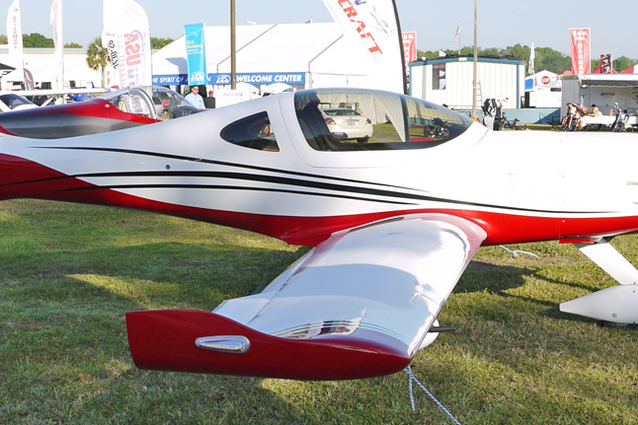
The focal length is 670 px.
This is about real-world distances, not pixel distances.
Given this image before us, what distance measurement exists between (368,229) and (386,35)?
11046 millimetres

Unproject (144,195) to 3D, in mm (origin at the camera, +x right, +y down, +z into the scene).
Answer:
(-1509, -146, 5709)

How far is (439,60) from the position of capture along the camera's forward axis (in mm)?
45932

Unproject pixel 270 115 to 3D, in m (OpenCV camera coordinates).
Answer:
(-0.39, -0.77, 5.28)

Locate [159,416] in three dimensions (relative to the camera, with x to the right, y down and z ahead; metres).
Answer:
(-0.90, 1.15, 3.75)

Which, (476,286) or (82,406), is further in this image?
(476,286)

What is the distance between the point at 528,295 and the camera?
6.16 meters

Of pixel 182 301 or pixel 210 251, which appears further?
pixel 210 251

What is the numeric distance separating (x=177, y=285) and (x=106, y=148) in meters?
1.51

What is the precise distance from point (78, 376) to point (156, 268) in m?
2.87

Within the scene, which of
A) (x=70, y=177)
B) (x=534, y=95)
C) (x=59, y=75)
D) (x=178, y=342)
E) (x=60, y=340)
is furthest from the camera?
(x=534, y=95)

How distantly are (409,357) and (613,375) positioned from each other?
8.43 ft

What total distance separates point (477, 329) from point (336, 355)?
120 inches

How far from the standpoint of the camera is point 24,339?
16.2ft

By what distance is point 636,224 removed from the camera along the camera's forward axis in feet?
16.8

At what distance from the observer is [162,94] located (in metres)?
11.5

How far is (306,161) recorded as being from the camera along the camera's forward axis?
5.16 meters

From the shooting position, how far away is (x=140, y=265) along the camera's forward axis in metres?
7.27

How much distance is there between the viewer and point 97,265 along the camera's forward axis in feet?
23.9

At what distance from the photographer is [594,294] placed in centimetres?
525

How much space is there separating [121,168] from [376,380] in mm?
2900

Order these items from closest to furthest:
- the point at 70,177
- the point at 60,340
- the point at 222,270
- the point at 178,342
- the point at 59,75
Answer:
the point at 178,342, the point at 60,340, the point at 70,177, the point at 222,270, the point at 59,75

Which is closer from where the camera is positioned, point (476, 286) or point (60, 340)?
point (60, 340)
